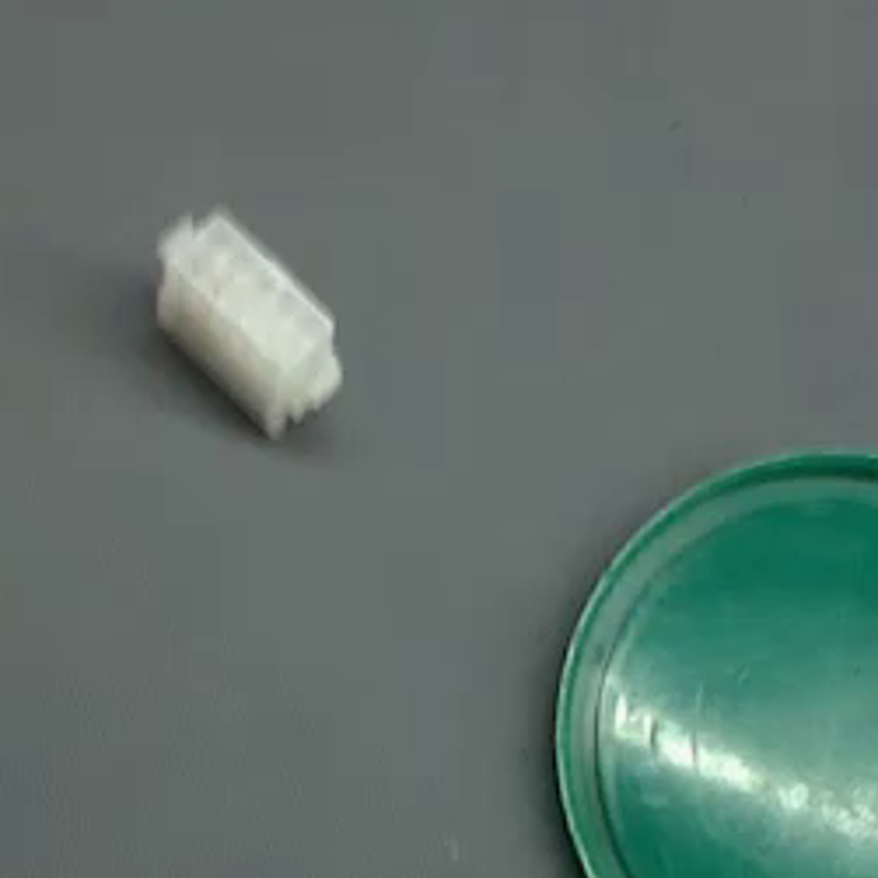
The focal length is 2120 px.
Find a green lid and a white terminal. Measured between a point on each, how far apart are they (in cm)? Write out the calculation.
Green lid: pixel (862, 753), depth ≈ 29.6 cm
White terminal: pixel (243, 320), depth ≈ 28.2 cm
Gap in the image plane ≈ 10.3 cm
Depth gap = 29.6 - 28.2 = 1.4 cm
Straight-line distance = √(gap in the image plane² + depth gap²) = √(10.3² + 1.4²) = 10.4 cm
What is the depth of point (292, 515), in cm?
29.8
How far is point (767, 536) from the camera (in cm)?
30.3
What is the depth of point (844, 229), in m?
0.323
